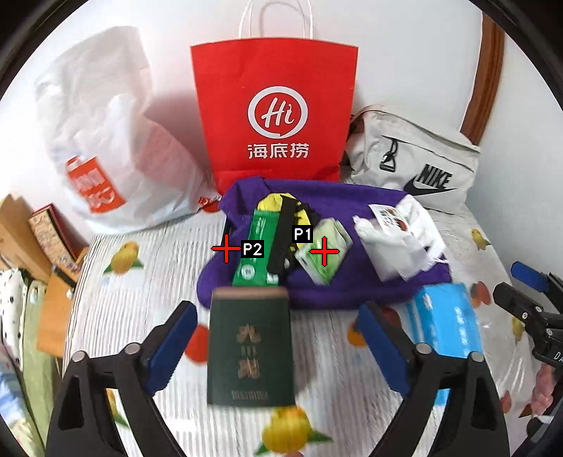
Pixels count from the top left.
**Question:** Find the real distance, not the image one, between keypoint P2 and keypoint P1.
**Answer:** ~125 mm

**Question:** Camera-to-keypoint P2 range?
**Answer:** ~276 mm

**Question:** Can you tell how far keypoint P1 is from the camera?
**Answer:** ~264 mm

